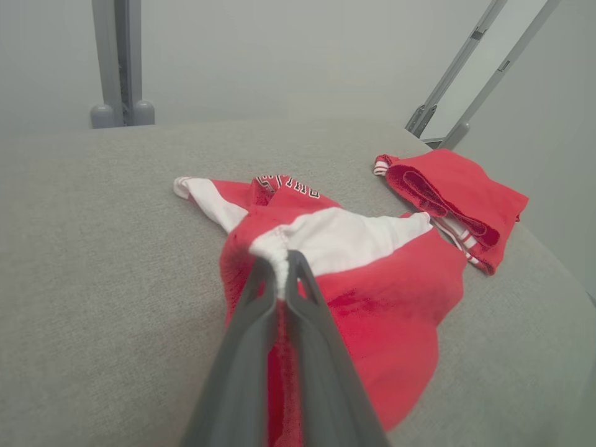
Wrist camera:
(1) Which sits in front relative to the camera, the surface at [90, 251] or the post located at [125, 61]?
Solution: the surface at [90, 251]
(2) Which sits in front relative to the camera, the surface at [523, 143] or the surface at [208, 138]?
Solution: the surface at [208, 138]
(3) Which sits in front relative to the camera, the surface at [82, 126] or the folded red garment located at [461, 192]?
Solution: the folded red garment located at [461, 192]
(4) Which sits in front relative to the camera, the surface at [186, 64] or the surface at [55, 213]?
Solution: the surface at [55, 213]
